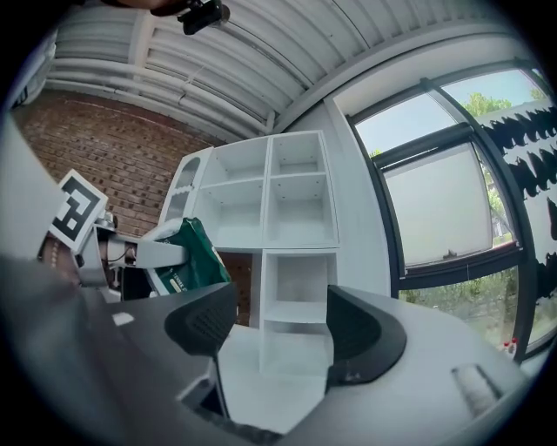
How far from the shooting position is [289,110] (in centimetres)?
121.2

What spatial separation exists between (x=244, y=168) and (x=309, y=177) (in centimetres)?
58.2

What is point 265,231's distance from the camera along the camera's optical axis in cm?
50.5

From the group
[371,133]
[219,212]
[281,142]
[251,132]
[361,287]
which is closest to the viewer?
[361,287]

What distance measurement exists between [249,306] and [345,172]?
1.375 m

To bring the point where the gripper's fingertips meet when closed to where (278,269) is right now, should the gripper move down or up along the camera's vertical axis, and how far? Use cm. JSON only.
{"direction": "down", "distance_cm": 20.2}

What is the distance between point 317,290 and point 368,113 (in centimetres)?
158.7

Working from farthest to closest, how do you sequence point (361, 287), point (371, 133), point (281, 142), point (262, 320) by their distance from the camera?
point (371, 133), point (281, 142), point (361, 287), point (262, 320)

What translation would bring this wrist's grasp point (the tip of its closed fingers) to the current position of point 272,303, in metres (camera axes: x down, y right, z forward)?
(0.307, -0.028, 0.408)

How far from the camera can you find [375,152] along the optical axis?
2.861ft

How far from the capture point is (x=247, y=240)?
2.473 feet

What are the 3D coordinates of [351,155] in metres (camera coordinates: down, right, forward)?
(-0.400, 0.429, 0.696)

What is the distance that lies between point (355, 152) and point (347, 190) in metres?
0.248

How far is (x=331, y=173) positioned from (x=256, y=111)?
1470 millimetres

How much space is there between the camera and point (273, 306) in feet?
1.697

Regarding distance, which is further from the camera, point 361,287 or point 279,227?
point 279,227

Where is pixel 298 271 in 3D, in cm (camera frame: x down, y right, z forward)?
(25.8, 9.2, 64.1)

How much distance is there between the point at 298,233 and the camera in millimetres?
711

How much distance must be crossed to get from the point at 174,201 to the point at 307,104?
4.807 feet

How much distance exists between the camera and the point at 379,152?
84.4 cm

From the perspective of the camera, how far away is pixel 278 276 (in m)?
0.650

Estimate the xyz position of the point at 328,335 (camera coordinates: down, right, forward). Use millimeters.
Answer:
(572, 237, 507)

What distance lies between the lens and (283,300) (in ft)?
1.986

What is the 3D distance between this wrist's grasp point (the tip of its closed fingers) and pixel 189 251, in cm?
15.1

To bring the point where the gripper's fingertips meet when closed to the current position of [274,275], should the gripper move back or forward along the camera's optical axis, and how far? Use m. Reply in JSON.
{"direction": "forward", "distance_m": 0.475}

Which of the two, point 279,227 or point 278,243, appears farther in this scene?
point 279,227

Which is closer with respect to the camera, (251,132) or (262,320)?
(262,320)
